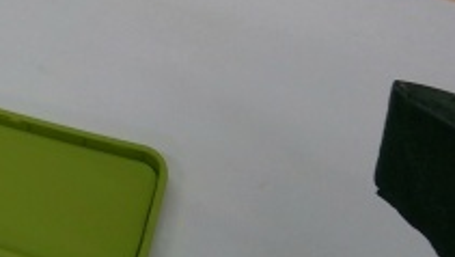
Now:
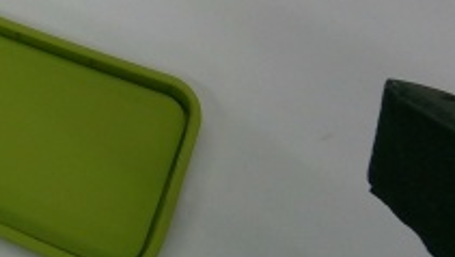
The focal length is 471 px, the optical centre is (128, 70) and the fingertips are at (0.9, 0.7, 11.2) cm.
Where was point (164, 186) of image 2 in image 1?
[144, 221]
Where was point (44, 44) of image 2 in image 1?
[49, 130]
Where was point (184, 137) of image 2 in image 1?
[156, 189]
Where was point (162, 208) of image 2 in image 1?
[145, 236]
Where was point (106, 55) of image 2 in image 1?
[95, 134]
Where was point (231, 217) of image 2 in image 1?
[199, 246]
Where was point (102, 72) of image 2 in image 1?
[92, 148]
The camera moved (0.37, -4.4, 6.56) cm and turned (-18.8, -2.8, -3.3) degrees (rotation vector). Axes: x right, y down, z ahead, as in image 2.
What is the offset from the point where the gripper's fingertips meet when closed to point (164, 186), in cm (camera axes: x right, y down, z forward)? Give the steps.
Match in image 1: (144, 221)
Lens distortion: small
Corrected for the turn = (144, 221) rotated by (18.8, 2.8, 3.3) degrees = (162, 63)
Shift in y = 63 - 186 = -123 px
Pixels from centre = 63 - 70 = -7 px
Depth = (focal length · move down - pixels from centre · move ahead) / shift = (471 · (-4.4) - (-7) · 6.56) / (-123) = (-2072.4 - (-45.92)) / (-123) = -2026.48 / (-123) = 16.5 cm
Right of the camera = (x - centre x) · depth / focal length = (164 - 128) · 16.5 / 471 = 1.3 cm
Down from the camera = (y - centre y) · depth / focal length = (186 - 70) · 16.5 / 471 = 4.1 cm
From the fingertips = (right, down, depth) - fingertips = (1.3, 4.1, 16.5) - (0.9, 0.7, 11.2) = (0.4, 3.4, 5.3) cm
Between the fingers? no
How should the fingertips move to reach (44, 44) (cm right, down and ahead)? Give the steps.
Match in image 1: (49, 130)
Lens distortion: small
Corrected for the turn = (49, 130) rotated by (18.8, 2.8, 3.3) degrees = (73, -30)
Shift in y = -30 - 44 = -74 px
Pixels from centre = -30 - 70 = -100 px
Depth = (focal length · move down - pixels from centre · move ahead) / shift = (471 · (-4.4) - (-100) · 6.56) / (-74) = (-2072.4 - (-656)) / (-74) = -1416.4 / (-74) = 19.1 cm
Right of the camera = (x - centre x) · depth / focal length = (44 - 128) · 19.1 / 471 = -3.4 cm
Down from the camera = (y - centre y) · depth / focal length = (44 - 70) · 19.1 / 471 = -1.1 cm
From the fingertips = (right, down, depth) - fingertips = (-3.4, -1.1, 19.1) - (0.9, 0.7, 11.2) = (-4.3, -1.8, 7.9) cm
Between the fingers? no
